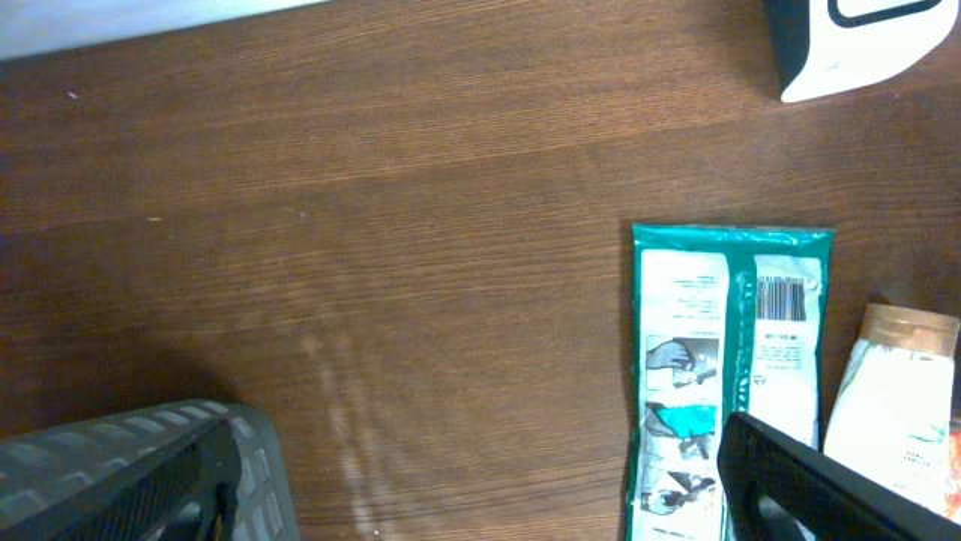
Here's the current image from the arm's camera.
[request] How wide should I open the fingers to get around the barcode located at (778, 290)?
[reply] ~34 millimeters.
